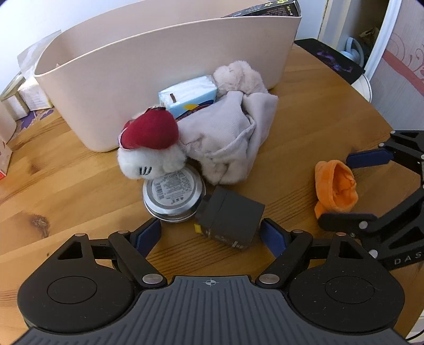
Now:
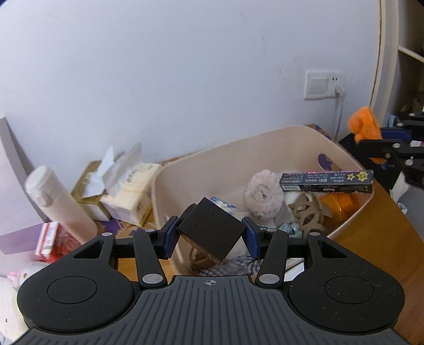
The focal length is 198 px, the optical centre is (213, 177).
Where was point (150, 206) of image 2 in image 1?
hidden
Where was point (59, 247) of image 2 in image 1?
out of view
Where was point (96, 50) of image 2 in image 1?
out of view
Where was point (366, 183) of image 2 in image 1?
[287, 2]
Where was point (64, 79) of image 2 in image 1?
out of view
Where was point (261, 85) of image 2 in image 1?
out of view
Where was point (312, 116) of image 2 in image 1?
hidden
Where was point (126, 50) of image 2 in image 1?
out of view
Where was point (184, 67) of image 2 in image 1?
out of view
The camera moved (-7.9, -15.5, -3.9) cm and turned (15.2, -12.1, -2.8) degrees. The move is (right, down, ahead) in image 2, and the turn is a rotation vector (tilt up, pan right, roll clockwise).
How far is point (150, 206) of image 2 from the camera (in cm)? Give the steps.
Match in image 1: hidden, so can't triangulate
Depth ≈ 37.5 cm
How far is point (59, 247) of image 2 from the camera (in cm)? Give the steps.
Match in image 1: out of view, so can't triangulate
Depth ≈ 20.7 cm
